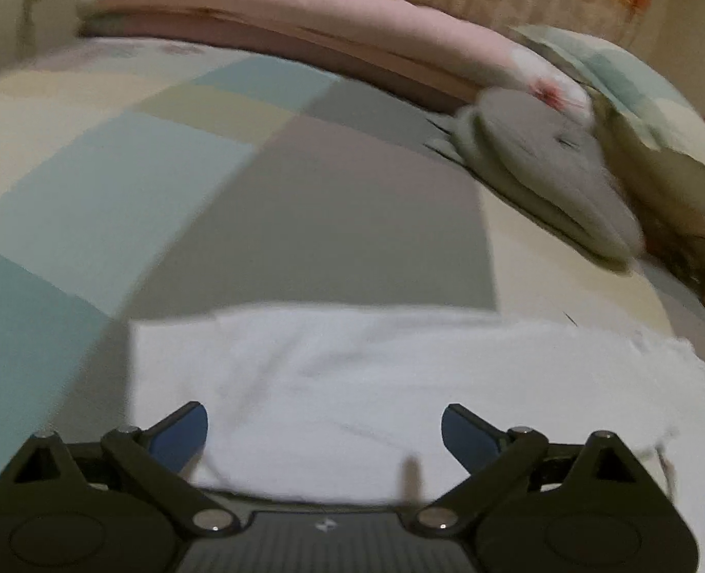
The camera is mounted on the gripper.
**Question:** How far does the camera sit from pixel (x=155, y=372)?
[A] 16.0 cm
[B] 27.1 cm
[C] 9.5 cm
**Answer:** [A] 16.0 cm

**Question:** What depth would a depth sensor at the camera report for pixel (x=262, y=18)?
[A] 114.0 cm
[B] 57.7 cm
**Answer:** [B] 57.7 cm

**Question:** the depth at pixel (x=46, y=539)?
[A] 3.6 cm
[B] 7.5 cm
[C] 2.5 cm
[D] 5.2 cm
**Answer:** [A] 3.6 cm

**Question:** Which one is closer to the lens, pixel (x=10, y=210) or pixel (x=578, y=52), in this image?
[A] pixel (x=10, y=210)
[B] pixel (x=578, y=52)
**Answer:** [A] pixel (x=10, y=210)

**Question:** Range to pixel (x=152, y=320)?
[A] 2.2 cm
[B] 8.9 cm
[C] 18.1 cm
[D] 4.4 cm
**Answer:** [C] 18.1 cm

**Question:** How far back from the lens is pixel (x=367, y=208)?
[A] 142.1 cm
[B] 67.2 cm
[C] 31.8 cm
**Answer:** [C] 31.8 cm

